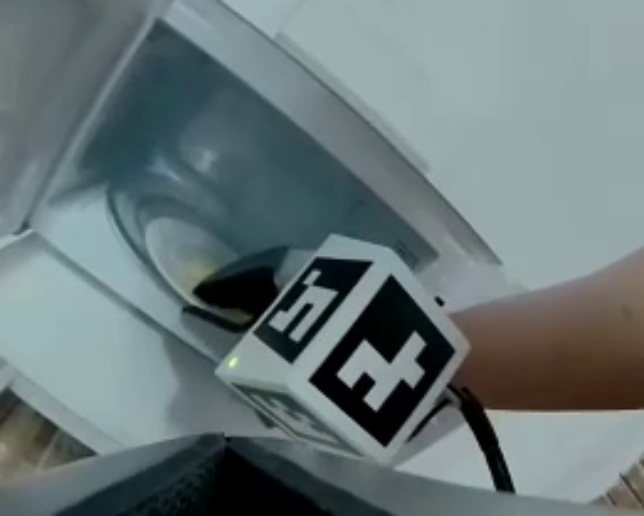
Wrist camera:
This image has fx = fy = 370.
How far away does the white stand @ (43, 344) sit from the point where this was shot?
211mm.
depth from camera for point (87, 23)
155mm.
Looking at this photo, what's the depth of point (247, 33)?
213mm.
